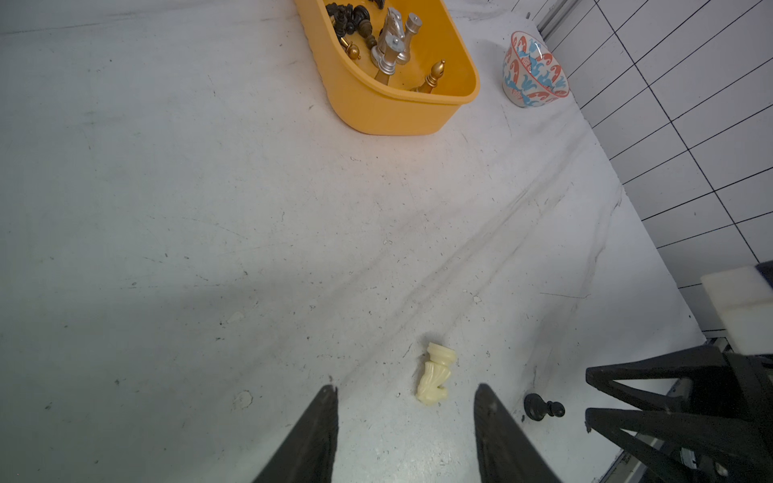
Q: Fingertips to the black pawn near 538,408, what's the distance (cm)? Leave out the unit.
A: 21.0
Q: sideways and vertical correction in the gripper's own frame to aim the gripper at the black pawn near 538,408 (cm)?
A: right by 12.2; down by 14.4
